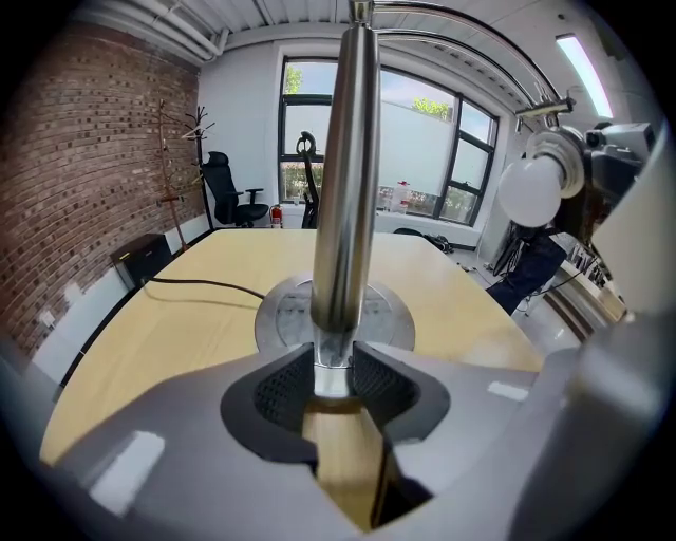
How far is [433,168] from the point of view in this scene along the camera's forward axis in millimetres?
2087

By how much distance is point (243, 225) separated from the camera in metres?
1.90

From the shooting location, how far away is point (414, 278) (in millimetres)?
268

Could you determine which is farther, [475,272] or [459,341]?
[475,272]

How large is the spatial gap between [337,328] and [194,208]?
2731mm

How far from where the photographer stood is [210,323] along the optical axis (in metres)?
0.16

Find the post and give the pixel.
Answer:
(348, 190)

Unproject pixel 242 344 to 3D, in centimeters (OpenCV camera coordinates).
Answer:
(-9.7, 8.3, 14.4)

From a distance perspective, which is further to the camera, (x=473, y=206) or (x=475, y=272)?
(x=473, y=206)

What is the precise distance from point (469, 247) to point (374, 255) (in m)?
3.37

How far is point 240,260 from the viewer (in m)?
0.29

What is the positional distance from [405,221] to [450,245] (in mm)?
1080

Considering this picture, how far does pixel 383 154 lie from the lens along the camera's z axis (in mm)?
2007

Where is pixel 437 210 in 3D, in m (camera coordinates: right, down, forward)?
(1.815, -0.972, 2.420)

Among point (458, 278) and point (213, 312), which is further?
point (458, 278)

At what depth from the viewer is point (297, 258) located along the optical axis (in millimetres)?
304

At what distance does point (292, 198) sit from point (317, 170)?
0.59m

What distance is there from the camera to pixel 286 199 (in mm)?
2377
